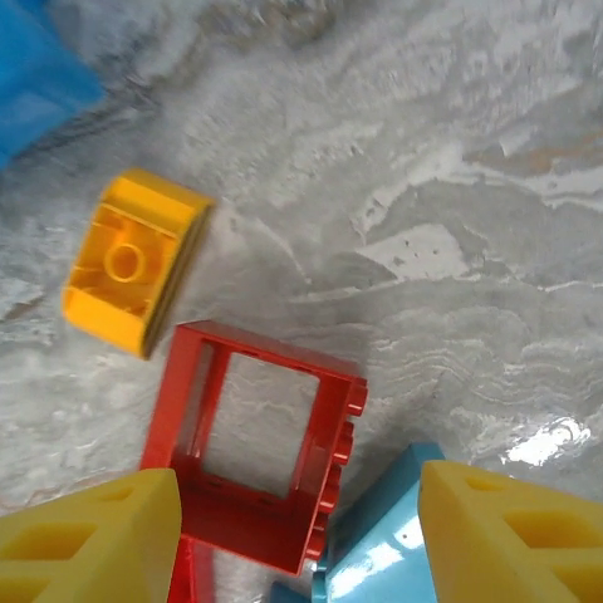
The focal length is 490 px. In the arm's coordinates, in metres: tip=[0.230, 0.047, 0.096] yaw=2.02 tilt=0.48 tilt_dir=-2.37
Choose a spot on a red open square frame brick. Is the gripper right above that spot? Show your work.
Red open square frame brick: pixel (331, 441)
Where the gripper would land: (329, 420)
Gap right in the image ≈ 0.000 m
Gap up in the image ≈ -0.007 m
Image right, in the arm's axes = (cos(yaw), sin(yaw)) = (cos(2.02), sin(2.02)) = (-0.434, 0.901)
Image up, in the arm's axes = (-sin(yaw), cos(yaw)) = (-0.901, -0.434)
Move = gap right × image right + gap up × image up = 0.000 × (-0.434, 0.901) + (-0.007) × (-0.901, -0.434) = (0.006, 0.003) m
Goal = tip + move = (0.230, 0.047) + (0.006, 0.003) = (0.236, 0.050) m
Distance to move = √(0.006² + 0.003²) = 0.007 m
Lined up (within 0.02 m)? 0.007 < 0.02, so yes
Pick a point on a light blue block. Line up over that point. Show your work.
Light blue block: pixel (380, 534)
Where the gripper would land: (329, 420)
Gap right in the image ≈ 0.014 m
Gap up in the image ≈ -0.032 m
Image right, in the arm's axes = (cos(yaw), sin(yaw)) = (cos(2.02), sin(2.02)) = (-0.434, 0.901)
Image up, in the arm's axes = (-sin(yaw), cos(yaw)) = (-0.901, -0.434)
Move = gap right × image right + gap up × image up = 0.014 × (-0.434, 0.901) + (-0.032) × (-0.901, -0.434) = (0.023, 0.027) m
Goal = tip + move = (0.230, 0.047) + (0.023, 0.027) = (0.253, 0.074) m
Distance to move = √(0.023² + 0.027²) = 0.035 m
Lined up before moving (within 0.02 m)? 0.035 ≥ 0.02, so no
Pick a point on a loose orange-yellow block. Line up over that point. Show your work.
Loose orange-yellow block: pixel (128, 256)
Where the gripper would land: (329, 420)
Gap right in the image ≈ -0.067 m
Gap up in the image ≈ 0.053 m
Image right, in the arm's axes = (cos(yaw), sin(yaw)) = (cos(2.02), sin(2.02)) = (-0.434, 0.901)
Image up, in the arm's axes = (-sin(yaw), cos(yaw)) = (-0.901, -0.434)
Move = gap right × image right + gap up × image up = -0.067 × (-0.434, 0.901) + 0.053 × (-0.901, -0.434) = (-0.019, -0.083) m
Goal = tip + move = (0.230, 0.047) + (-0.019, -0.083) = (0.211, -0.036) m
Distance to move = √((-0.019)² + (-0.083)²) = 0.085 m
Lined up before moving (within 0.02 m)? 0.085 ≥ 0.02, so no
